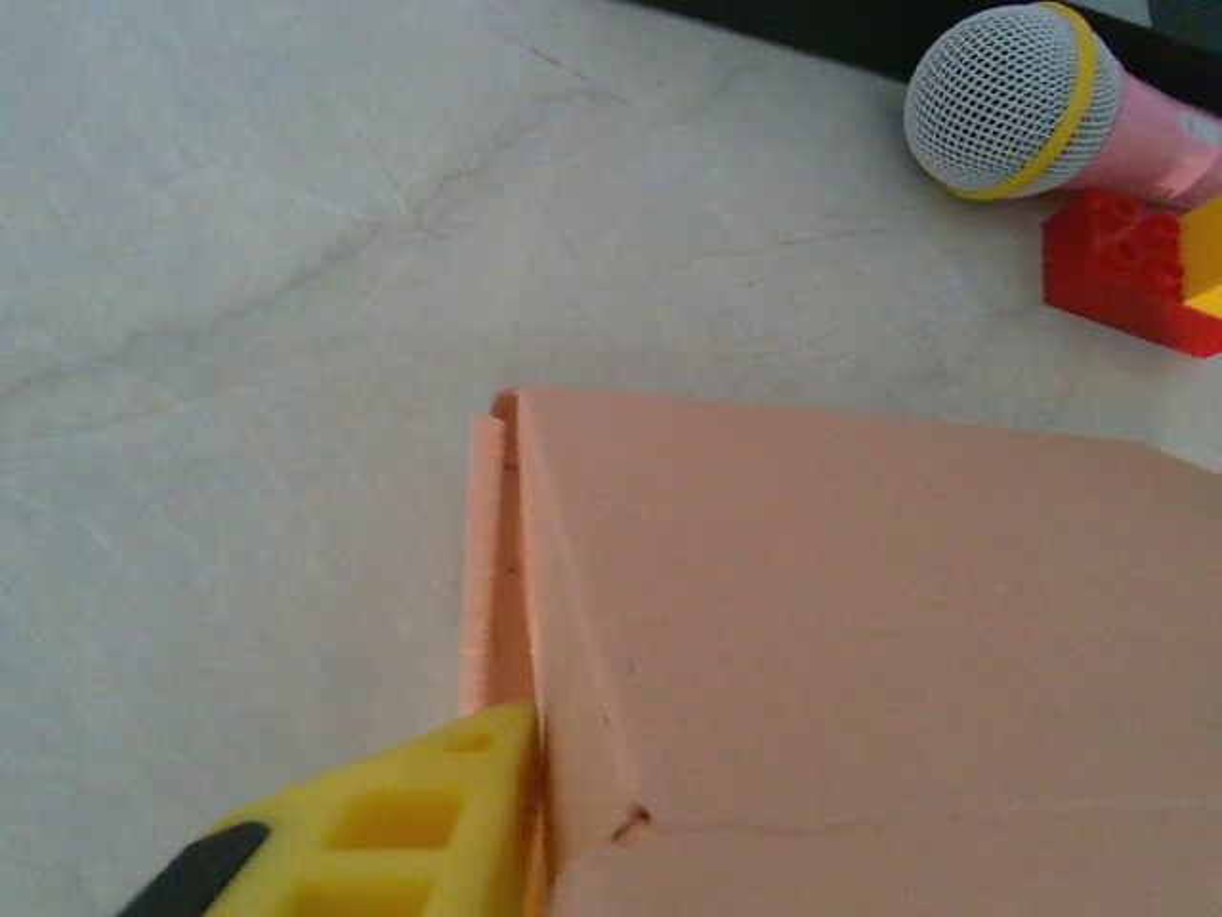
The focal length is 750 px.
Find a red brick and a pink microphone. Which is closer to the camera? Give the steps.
Red brick: at (1127, 283), depth: about 21.9 cm
Pink microphone: at (1032, 106), depth: about 19.8 cm
Compare the depths: 19.8 < 21.9
Closer to the camera: pink microphone
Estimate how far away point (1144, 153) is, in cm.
21.9
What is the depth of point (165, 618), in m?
0.151
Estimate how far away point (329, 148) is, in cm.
18.9
